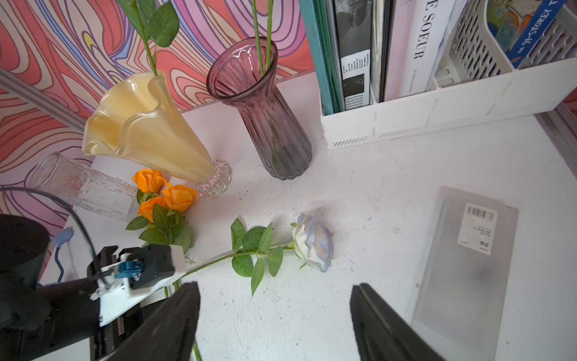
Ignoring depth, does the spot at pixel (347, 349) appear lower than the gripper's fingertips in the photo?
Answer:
Yes.
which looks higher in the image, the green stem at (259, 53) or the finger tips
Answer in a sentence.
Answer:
In the image, the green stem at (259, 53) appears higher than the finger tips.
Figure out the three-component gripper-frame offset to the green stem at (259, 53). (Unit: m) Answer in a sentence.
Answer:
You'd move 0.028m left, 0.108m up and 0.240m forward.
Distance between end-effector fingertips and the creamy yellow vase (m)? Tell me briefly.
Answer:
0.278m, roughly.
